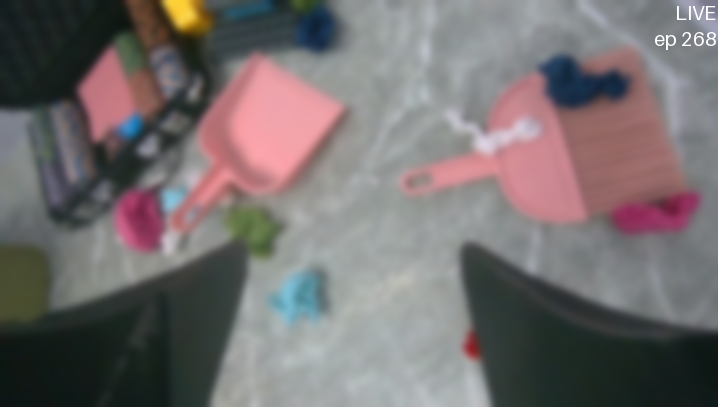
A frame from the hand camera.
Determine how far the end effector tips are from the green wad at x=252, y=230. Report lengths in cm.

Approximately 25.2 centimetres.

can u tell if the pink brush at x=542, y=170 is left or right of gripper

The answer is right.

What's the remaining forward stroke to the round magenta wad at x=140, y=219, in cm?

Close to 17.9 centimetres.

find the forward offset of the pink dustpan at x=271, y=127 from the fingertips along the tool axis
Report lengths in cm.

I'd say 23.9 centimetres.

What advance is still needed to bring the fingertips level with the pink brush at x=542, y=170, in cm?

The pink brush at x=542, y=170: 11.8 centimetres.

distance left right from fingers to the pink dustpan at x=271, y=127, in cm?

9.8 centimetres left or so.

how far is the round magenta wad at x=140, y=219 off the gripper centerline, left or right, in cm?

26.2 centimetres left or so.

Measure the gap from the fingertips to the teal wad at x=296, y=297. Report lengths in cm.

Approximately 20.2 centimetres.

